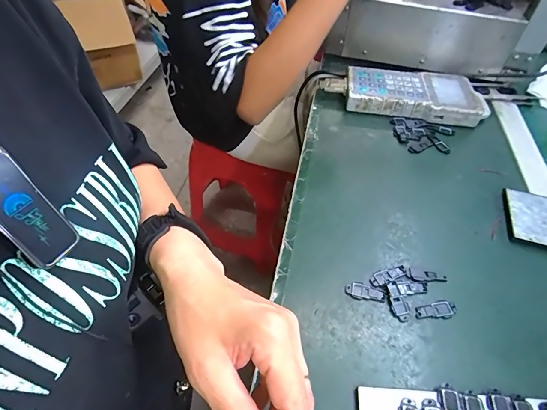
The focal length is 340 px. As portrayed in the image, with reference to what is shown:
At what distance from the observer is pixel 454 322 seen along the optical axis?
31.4 cm

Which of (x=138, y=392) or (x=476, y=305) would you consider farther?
(x=476, y=305)

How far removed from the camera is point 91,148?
9.57 inches

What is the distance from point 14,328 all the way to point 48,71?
15.2cm

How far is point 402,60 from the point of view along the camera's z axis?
0.583 metres

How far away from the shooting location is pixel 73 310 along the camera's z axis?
0.204 meters

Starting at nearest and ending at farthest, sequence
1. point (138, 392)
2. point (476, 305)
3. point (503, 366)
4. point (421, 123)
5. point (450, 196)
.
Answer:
point (138, 392) < point (503, 366) < point (476, 305) < point (450, 196) < point (421, 123)

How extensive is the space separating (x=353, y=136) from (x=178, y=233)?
31.8 centimetres

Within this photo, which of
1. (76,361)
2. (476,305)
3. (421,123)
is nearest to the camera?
(76,361)

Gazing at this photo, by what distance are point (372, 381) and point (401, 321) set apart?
0.208 ft

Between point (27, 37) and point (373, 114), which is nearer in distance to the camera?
point (27, 37)

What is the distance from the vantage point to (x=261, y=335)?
194 millimetres

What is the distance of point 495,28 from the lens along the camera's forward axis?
517mm

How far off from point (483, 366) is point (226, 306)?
0.760ft

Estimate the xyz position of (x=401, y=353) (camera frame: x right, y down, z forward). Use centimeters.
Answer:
(11.2, 13.0, 29.5)

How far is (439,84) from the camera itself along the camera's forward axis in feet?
1.733

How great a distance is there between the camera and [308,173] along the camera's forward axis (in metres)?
0.442

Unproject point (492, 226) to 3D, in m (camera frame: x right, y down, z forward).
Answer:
(0.253, 0.024, 0.383)

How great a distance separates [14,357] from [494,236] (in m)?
0.426

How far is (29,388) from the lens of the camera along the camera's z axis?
180mm

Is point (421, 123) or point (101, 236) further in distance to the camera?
point (421, 123)

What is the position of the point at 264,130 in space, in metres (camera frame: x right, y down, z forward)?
(-0.019, -0.167, 0.774)

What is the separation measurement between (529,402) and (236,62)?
20.40 inches
